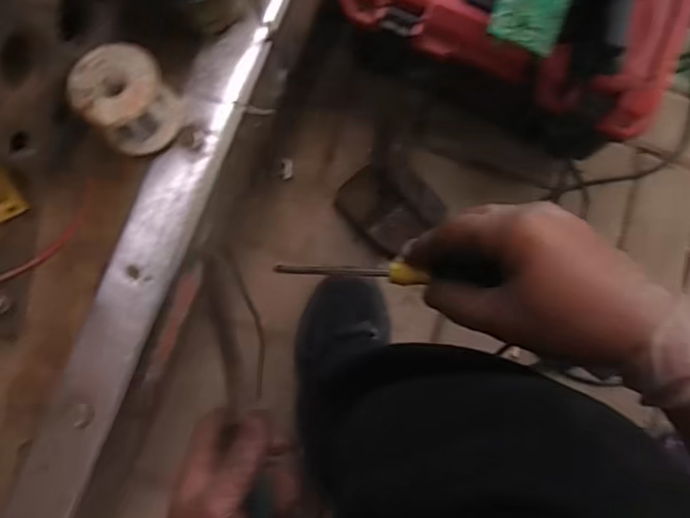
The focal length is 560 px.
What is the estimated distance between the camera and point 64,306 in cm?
38.7

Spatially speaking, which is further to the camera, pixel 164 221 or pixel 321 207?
pixel 321 207

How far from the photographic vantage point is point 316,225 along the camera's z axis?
0.725 meters

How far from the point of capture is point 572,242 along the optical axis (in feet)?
0.865

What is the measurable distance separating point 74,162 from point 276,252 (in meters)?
0.339

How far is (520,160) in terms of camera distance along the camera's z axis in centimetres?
71.1

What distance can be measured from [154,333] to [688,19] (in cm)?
61.9

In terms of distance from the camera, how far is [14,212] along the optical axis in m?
0.388

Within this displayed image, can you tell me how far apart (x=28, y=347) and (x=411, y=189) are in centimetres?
46.6

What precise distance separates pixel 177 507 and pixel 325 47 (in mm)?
577

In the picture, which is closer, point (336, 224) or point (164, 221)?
point (164, 221)

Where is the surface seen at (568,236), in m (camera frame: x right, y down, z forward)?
(0.108, -0.011, 0.265)

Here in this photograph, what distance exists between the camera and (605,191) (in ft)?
2.466

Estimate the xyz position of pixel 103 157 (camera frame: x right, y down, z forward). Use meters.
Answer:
(-0.168, -0.071, 0.398)

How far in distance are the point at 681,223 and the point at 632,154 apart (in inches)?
4.35

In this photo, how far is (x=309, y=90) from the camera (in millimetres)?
738

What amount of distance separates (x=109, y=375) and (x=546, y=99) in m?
0.499

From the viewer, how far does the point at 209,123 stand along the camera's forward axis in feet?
1.361

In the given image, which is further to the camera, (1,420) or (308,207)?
(308,207)

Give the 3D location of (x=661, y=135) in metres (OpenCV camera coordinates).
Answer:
(0.436, -0.169, 0.756)

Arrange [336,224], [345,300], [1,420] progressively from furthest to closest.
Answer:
[336,224] > [345,300] > [1,420]

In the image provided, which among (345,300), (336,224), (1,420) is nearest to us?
(1,420)

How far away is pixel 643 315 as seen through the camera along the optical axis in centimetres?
24.8
